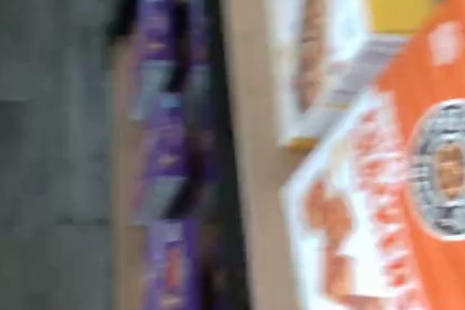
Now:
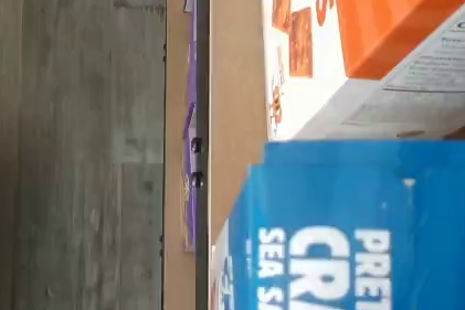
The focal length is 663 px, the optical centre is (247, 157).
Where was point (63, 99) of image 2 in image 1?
out of view
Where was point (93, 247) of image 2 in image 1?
out of view
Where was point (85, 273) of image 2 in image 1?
out of view
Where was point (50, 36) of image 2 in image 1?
out of view
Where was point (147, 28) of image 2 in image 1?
[91, 244]
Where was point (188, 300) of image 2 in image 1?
out of view
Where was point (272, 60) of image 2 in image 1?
out of view
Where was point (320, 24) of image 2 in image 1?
out of view
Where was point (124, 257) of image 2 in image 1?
out of view
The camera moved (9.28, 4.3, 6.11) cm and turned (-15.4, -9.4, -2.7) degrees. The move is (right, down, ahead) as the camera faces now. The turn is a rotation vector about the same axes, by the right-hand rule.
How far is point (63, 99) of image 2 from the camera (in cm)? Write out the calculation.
Match in image 1: out of view, so can't triangulate
Depth ≈ 107.5 cm
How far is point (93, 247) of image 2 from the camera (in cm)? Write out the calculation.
Match in image 1: out of view, so can't triangulate
Depth ≈ 103.2 cm
